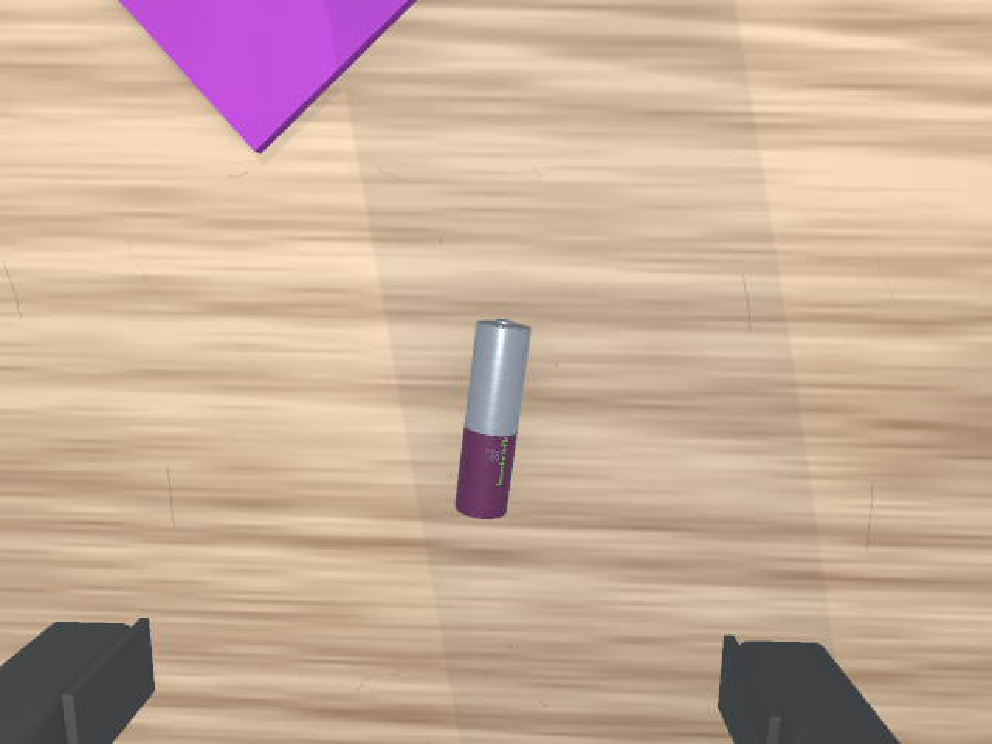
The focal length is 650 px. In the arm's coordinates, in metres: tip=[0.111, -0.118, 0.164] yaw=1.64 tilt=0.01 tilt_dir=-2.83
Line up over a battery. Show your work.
Battery: at (492, 417)
Spot straight below the gripper: (477, 435)
Gap right in the image ≈ 0.005 m
Gap up in the image ≈ 0.007 m
Image right, in the arm's axes = (cos(yaw), sin(yaw)) = (cos(1.64), sin(1.64)) = (-0.069, 0.998)
Image up, in the arm's axes = (-sin(yaw), cos(yaw)) = (-0.998, -0.069)
Move = gap right * image right + gap up * image up = 0.005 * (-0.069, 0.998) + 0.007 * (-0.998, -0.069) = (-0.007, 0.005) m
Target = tip + move = (0.111, -0.118) + (-0.007, 0.005) = (0.104, -0.113) m
Length of the move = sqrt((-0.007)^2 + 0.005^2) = 0.009 m
Lined up to begin with (within 0.02 m)? 0.009 < 0.02, so yes
